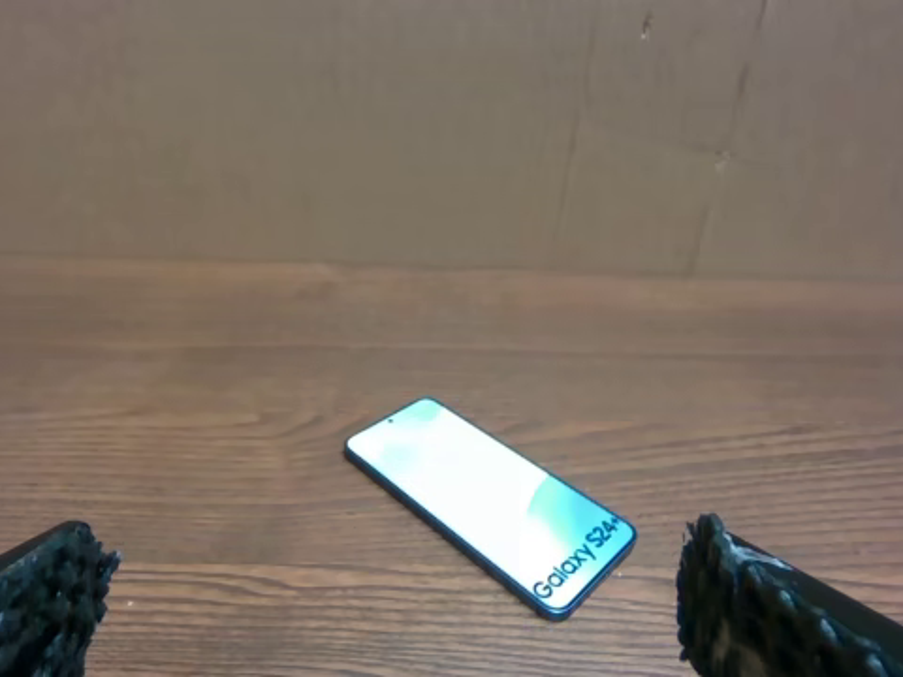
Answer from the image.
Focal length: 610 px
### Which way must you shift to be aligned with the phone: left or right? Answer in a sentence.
It's right for the phone.

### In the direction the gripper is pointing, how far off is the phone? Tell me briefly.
Approx. 17.0 cm.

